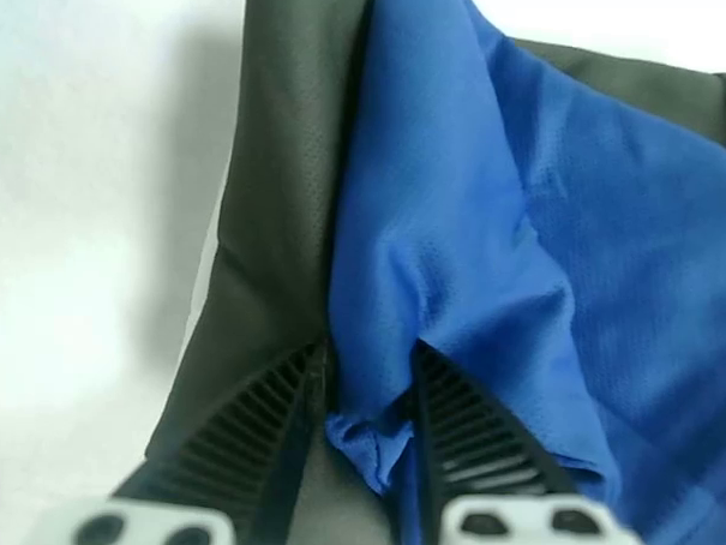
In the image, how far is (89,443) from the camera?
0.166m

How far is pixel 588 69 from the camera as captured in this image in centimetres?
17.3

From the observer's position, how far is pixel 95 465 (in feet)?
0.548

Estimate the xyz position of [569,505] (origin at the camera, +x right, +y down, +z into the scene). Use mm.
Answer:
(30, 34, 77)

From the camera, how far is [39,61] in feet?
0.508

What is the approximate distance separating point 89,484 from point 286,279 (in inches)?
3.72

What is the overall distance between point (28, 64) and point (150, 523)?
14.0 centimetres

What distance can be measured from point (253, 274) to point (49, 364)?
2.82 inches

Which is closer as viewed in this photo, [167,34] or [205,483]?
[205,483]

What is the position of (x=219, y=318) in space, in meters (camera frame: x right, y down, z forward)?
(-0.038, 0.012, 0.145)

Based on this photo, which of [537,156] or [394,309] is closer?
[394,309]

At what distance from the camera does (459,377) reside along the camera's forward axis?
11.4 cm

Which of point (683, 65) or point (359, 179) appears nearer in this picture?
point (359, 179)

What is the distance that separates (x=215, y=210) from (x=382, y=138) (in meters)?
0.062

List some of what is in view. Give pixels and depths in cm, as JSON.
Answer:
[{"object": "blue shirt", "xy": [552, 228], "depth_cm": 15.8}, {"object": "dark grey shirt", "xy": [276, 181], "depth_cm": 13.7}]

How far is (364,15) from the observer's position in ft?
0.458

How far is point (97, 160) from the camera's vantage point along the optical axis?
0.159 m

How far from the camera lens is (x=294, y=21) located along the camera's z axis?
13.2cm
